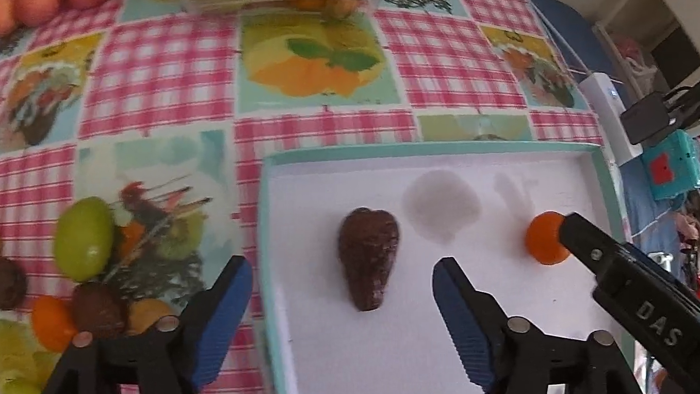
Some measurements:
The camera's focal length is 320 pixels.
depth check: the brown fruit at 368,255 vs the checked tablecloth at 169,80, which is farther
checked tablecloth
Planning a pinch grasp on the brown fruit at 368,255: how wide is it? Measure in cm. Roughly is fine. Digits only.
3
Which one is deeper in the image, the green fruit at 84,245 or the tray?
tray
